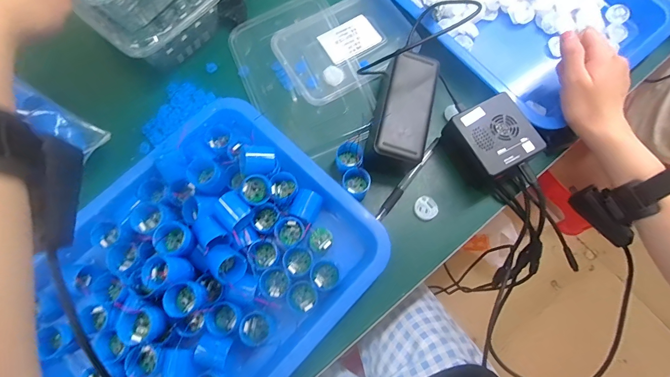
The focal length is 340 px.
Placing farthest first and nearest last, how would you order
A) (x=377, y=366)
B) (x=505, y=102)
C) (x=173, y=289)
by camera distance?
(x=377, y=366)
(x=505, y=102)
(x=173, y=289)

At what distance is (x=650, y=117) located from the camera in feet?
2.278

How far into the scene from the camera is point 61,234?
0.675 feet

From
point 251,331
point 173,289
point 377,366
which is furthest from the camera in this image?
point 377,366

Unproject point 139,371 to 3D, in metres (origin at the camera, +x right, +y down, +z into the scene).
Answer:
(-0.180, 0.168, 0.314)

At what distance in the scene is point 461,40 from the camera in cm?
44.2

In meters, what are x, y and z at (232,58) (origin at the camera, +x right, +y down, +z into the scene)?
(-0.131, -0.165, 0.434)

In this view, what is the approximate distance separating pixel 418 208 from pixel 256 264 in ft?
0.600

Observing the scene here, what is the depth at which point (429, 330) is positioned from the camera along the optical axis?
1.655 feet

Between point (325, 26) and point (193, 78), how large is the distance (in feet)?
0.587

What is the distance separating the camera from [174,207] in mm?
354

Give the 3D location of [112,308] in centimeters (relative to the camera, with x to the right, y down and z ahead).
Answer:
(-21.6, 11.7, 33.1)

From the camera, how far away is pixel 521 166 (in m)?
0.371

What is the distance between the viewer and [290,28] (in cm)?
43.7

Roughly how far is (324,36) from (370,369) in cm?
49.7

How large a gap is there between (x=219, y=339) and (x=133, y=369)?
7.7 centimetres

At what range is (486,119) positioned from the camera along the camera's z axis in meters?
0.361

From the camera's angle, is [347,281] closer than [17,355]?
No

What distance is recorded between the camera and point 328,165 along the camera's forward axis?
1.299 ft

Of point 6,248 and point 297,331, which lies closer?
point 6,248

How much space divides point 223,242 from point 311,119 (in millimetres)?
172

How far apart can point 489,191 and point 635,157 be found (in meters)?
0.136

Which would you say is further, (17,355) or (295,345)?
(295,345)
